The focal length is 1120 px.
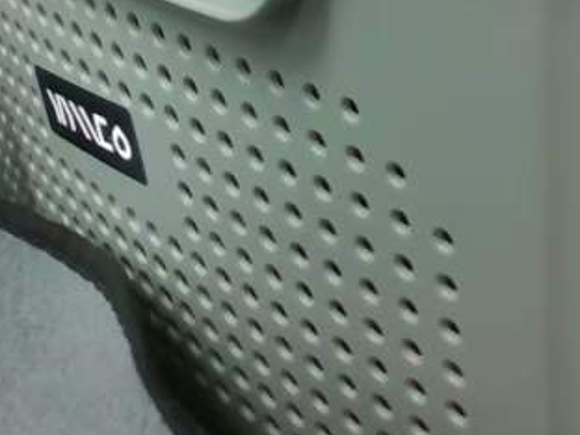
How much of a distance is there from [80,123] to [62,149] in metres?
0.026

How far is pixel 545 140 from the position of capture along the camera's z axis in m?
0.175

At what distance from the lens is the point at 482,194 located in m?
0.190

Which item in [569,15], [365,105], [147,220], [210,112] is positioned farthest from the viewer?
[147,220]

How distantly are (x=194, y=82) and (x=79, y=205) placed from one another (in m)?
0.099

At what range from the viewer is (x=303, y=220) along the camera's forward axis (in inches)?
9.19

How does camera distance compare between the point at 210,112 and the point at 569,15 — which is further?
the point at 210,112

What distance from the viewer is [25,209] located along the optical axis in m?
0.353

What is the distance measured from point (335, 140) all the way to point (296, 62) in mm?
17

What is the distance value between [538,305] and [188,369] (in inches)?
5.59

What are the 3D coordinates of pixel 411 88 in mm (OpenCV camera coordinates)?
(21, -22, 189)

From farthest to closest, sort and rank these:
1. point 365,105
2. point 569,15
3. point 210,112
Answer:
point 210,112, point 365,105, point 569,15

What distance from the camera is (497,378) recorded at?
211 millimetres

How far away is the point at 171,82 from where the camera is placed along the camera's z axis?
25.1 centimetres

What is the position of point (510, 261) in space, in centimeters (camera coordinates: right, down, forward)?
(3.8, 0.7, 19.3)

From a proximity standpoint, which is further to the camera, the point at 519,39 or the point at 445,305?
the point at 445,305

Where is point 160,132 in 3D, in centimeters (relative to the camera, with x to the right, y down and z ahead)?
(-3.1, -2.0, 26.5)

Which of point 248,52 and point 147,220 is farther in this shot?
point 147,220

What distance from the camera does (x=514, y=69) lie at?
0.171 metres

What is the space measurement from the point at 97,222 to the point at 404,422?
125mm

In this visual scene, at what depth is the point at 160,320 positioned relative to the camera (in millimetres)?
316

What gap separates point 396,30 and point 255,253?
0.278ft

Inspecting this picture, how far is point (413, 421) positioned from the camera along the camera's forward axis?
0.239 meters
